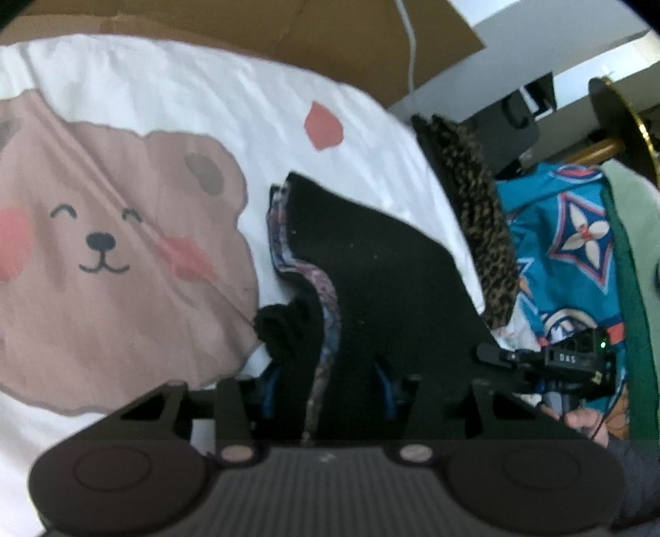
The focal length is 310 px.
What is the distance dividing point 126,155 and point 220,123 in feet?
0.268

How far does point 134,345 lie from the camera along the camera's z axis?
12.0cm

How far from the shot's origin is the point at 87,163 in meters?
0.117

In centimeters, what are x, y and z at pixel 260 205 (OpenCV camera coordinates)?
(-4.6, -5.7, 19.9)

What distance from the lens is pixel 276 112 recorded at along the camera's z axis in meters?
0.241

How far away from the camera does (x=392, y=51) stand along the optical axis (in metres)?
0.315

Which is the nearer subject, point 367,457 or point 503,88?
point 367,457

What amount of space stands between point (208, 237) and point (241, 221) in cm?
2.7

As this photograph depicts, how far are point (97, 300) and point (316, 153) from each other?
220mm

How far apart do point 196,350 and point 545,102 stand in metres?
1.174

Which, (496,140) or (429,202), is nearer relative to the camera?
(429,202)

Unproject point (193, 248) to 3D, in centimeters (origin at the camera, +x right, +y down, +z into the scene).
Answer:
(-7.5, -2.3, 15.8)

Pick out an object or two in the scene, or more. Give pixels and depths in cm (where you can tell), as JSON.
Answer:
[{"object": "black garment", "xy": [371, 281]}, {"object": "white bedsheet", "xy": [206, 98], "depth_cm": 19.1}]

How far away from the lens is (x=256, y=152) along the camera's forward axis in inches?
8.28

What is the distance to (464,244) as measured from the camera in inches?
15.66

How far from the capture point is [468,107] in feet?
1.592

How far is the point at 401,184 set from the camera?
1.129ft

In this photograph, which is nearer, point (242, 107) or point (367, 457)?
point (367, 457)
